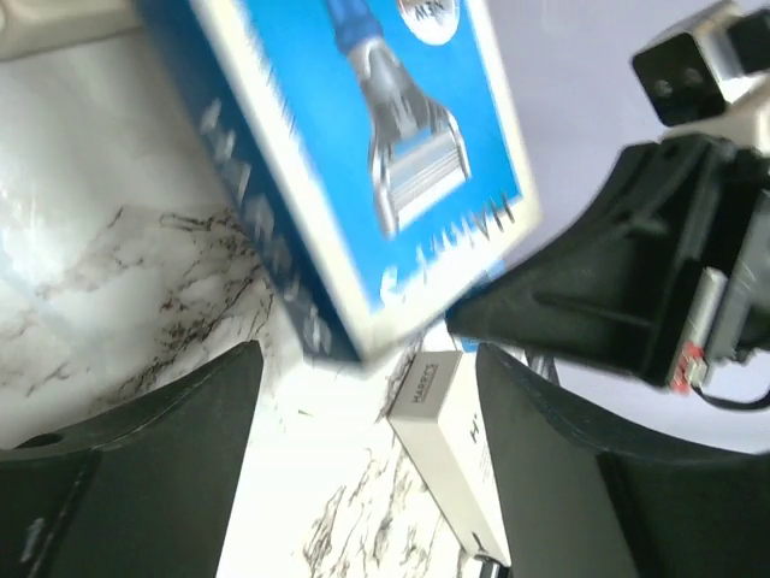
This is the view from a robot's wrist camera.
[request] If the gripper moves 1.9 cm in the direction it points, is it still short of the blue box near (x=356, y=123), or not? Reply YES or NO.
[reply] YES.
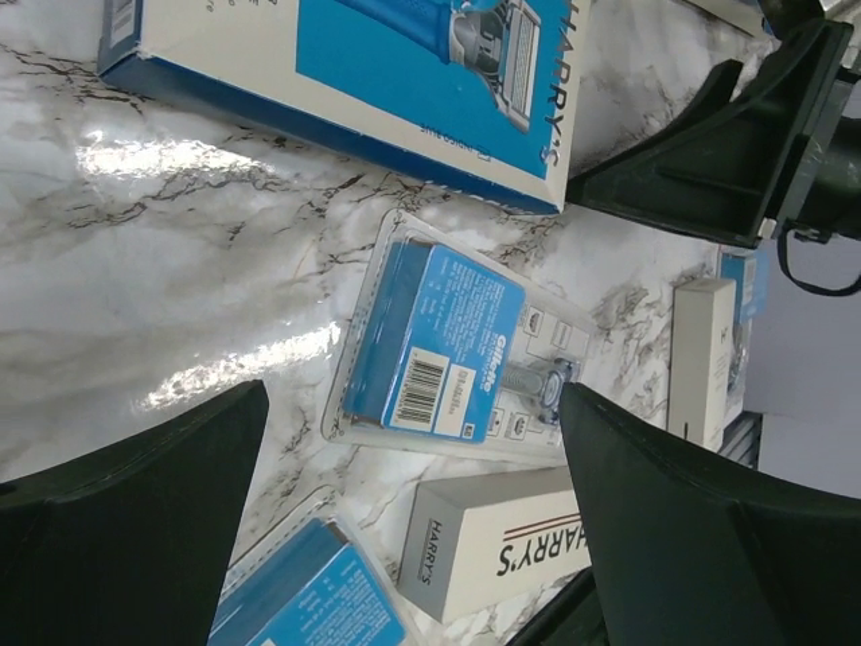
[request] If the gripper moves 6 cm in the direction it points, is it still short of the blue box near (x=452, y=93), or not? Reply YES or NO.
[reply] YES.
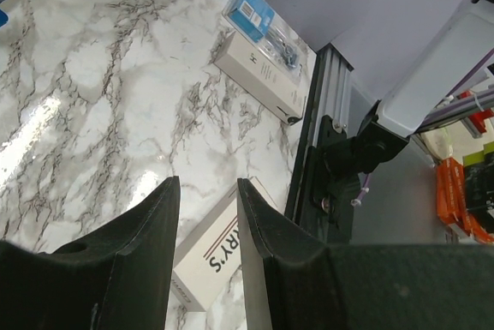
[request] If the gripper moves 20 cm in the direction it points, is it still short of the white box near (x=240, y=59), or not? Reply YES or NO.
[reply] YES.
